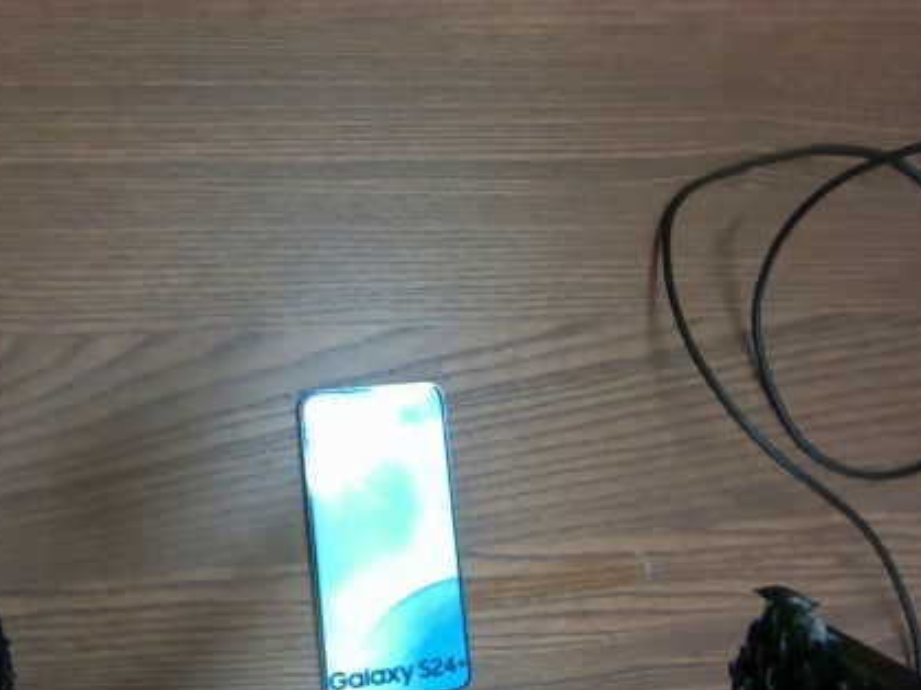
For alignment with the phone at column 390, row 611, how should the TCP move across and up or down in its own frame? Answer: Right by 0.018 m / down by 0.183 m.
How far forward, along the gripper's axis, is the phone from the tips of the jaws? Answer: 0.205 m.
